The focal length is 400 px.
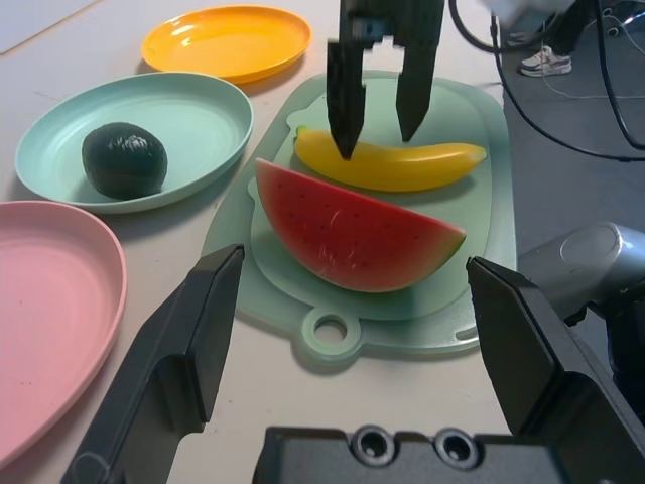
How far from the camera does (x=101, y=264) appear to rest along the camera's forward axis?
0.840 feet

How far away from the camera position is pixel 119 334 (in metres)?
0.232

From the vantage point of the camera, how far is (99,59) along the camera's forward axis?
0.477 meters

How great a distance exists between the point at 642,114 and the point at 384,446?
2.241 metres

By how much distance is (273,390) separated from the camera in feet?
0.676

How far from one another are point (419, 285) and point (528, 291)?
0.142 metres

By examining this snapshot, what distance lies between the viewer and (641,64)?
6.526 feet

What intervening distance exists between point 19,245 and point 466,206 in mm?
314

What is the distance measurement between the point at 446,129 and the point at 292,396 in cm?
26.4

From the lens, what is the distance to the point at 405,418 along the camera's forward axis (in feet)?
0.634

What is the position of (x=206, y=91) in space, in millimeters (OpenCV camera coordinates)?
(-115, -152, 394)

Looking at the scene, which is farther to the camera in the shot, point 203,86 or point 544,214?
point 544,214

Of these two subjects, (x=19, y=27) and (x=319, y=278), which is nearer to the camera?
(x=319, y=278)

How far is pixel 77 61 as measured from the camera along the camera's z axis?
478 mm

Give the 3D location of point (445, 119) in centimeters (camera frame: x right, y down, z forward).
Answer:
(11.3, -11.3, 36.0)

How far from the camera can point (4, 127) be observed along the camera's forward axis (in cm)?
38.5

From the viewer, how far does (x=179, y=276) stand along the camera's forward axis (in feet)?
0.847

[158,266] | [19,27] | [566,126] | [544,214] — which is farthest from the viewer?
[566,126]

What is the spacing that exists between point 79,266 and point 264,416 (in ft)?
0.533

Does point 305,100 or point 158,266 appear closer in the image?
point 158,266

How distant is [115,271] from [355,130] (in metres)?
0.181

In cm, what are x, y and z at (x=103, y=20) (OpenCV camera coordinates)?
(-31.2, -31.8, 56.1)

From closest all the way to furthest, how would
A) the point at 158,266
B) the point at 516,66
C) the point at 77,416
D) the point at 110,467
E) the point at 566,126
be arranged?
the point at 110,467, the point at 77,416, the point at 158,266, the point at 566,126, the point at 516,66
